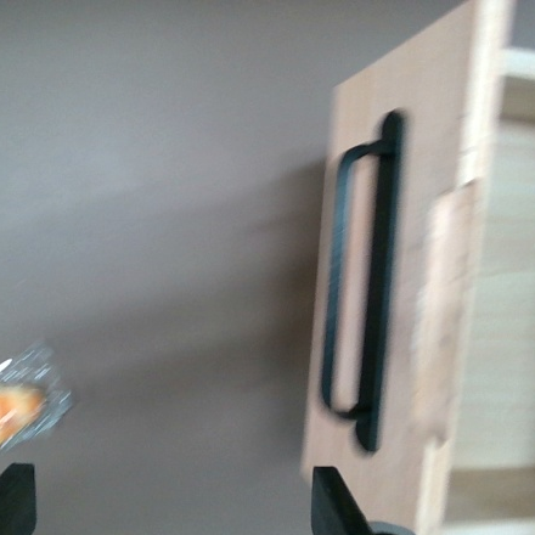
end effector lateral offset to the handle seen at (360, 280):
11.4 cm right
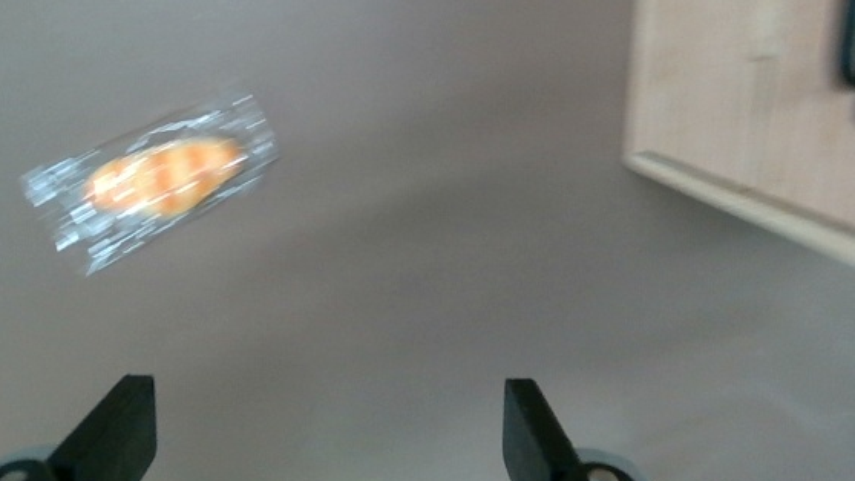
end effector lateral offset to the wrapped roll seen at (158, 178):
16.6 cm left
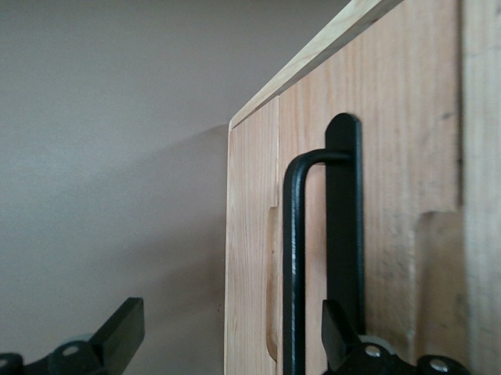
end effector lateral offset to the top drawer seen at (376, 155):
6.7 cm right
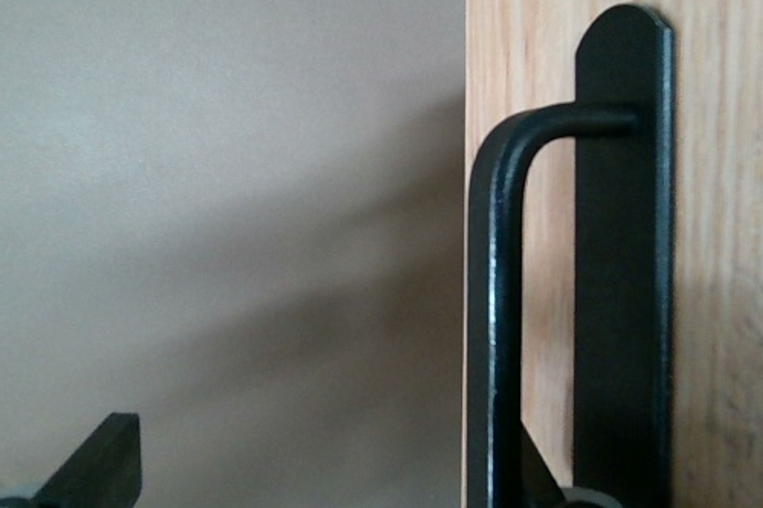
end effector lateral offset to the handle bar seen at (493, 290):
3.9 cm right
